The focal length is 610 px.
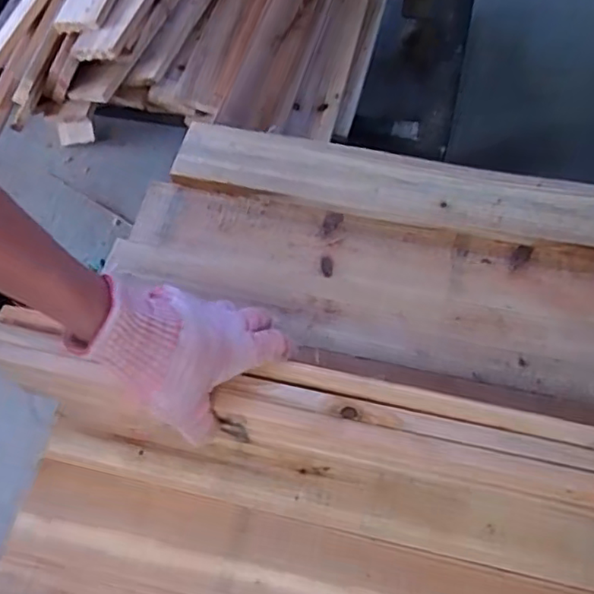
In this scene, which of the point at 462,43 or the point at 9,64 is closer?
the point at 462,43

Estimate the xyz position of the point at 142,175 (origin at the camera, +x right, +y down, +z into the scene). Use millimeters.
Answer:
(-301, -238, 1196)

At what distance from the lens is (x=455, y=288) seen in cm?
55.5

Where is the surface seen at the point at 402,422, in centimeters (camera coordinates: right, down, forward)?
(7.7, 9.1, 43.9)

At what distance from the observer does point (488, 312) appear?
0.54 m

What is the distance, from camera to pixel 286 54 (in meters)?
0.98

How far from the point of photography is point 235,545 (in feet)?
1.58

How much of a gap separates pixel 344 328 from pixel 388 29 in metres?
0.75

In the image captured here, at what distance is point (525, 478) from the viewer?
421 mm

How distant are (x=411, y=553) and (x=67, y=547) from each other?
27.1cm

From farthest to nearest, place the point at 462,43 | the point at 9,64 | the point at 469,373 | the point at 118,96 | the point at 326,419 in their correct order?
the point at 9,64 > the point at 118,96 > the point at 462,43 > the point at 469,373 > the point at 326,419

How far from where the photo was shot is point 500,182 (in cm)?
57.3

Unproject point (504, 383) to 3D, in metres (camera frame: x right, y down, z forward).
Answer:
(0.179, 0.075, 0.515)

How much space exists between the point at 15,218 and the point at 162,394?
0.472 feet

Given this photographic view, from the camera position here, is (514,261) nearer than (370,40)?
Yes

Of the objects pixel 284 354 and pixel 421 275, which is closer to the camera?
pixel 284 354

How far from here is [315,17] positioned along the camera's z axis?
0.93 meters

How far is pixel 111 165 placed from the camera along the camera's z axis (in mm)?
1198

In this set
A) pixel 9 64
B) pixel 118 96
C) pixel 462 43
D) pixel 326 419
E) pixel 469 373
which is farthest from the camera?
pixel 9 64

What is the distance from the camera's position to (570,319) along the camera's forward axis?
1.759 ft

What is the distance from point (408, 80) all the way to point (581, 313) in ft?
1.99

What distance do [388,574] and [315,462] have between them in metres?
0.10

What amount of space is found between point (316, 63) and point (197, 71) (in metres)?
0.19
